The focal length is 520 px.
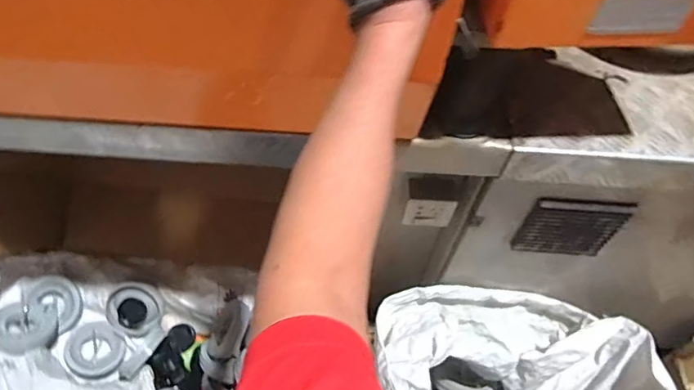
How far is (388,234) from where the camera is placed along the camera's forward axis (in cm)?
116.3

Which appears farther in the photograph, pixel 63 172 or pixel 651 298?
pixel 651 298

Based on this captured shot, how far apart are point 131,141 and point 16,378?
0.658m

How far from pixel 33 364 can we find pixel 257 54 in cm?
87.9

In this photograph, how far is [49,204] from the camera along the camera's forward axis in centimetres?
115.5

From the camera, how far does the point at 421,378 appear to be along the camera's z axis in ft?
2.966

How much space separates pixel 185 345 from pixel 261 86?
846mm

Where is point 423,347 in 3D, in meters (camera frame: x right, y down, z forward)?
(0.135, 0.274, 0.950)

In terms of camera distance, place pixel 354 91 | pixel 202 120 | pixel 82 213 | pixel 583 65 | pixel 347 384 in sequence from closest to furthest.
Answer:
pixel 347 384
pixel 354 91
pixel 202 120
pixel 583 65
pixel 82 213

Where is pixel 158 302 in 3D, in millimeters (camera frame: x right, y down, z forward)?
(-463, 261, 1234)

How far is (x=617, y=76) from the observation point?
827 millimetres

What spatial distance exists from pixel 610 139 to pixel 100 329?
1.141 metres

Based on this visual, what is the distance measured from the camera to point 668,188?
816 millimetres

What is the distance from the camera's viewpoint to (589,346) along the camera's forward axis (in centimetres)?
107.4

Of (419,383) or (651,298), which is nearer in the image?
(419,383)

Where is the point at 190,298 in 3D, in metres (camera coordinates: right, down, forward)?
(-0.391, 0.256, 1.254)

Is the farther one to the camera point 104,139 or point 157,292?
point 157,292

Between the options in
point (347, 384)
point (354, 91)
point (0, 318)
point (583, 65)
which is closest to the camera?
point (347, 384)

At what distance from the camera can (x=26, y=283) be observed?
1.232 meters

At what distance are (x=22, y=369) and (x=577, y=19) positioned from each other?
117.3cm

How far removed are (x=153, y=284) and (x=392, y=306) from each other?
0.597 meters

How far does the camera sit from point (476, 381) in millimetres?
1127

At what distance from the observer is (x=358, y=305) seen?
1.121 feet
